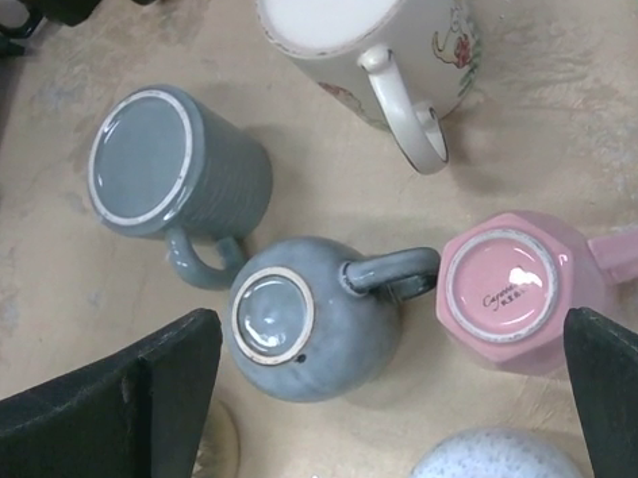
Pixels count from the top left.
For the grey mug @ (177, 168) to get to the pink mug @ (523, 270), it must be dragged across the image to the right.
Along the image's vertical axis, the grey mug @ (177, 168) is displaced from the pink mug @ (523, 270) in this direction: up.
the grey mug @ (177, 168) is the destination; in depth from the camera, the pink mug @ (523, 270) goes farther
